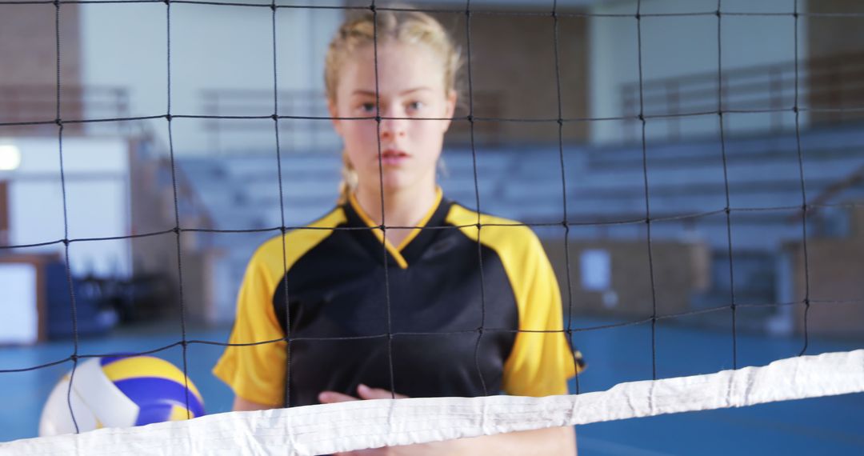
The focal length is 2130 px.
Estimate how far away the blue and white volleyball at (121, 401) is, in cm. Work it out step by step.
Opposite edges: (40, 417), (202, 398)
Actual size ~ 18.7 cm
Size in the image = sqrt((202 - 40)**2 + (417 - 398)**2) = 163 px
Distance from the camera = focal length * actual size / size in the image = 2130 * 18.7 / 163 = 244.4 cm
